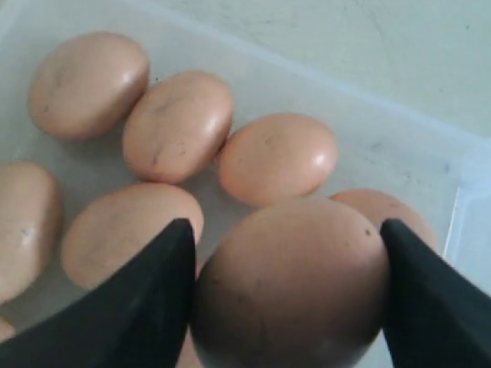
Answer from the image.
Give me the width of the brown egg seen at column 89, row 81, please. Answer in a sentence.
It's about 54 mm across.
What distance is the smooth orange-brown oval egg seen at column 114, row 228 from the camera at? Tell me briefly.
Maybe 182 mm.
